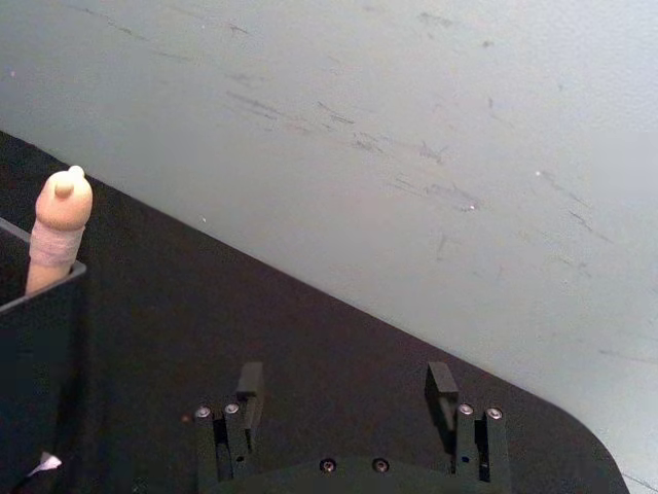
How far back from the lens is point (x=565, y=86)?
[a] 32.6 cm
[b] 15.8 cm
a
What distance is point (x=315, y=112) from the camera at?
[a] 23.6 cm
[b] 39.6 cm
b
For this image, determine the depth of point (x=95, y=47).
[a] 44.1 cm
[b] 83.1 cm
a
